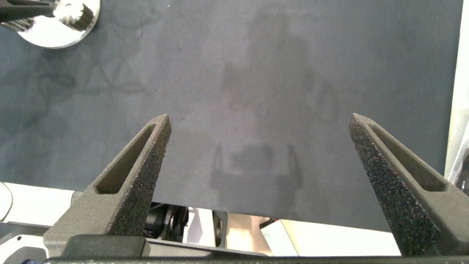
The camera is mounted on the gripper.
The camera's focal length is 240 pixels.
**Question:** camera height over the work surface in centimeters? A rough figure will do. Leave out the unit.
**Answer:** 34

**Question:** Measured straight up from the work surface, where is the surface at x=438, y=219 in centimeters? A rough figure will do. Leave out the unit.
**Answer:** 27

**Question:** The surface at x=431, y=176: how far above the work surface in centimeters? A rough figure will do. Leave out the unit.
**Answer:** 25

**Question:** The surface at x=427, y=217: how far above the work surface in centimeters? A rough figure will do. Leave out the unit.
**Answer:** 27

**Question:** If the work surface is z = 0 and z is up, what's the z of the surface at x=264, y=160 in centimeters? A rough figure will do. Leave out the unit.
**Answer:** 0

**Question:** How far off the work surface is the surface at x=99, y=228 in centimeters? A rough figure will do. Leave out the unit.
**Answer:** 28

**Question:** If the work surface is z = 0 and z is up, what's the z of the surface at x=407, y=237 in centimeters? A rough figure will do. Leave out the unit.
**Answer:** 26

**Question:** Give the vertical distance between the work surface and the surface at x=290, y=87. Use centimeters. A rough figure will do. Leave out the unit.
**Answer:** 0

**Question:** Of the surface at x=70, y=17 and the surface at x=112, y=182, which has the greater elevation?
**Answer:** surface at x=112, y=182

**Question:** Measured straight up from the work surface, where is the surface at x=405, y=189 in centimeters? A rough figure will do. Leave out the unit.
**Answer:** 26

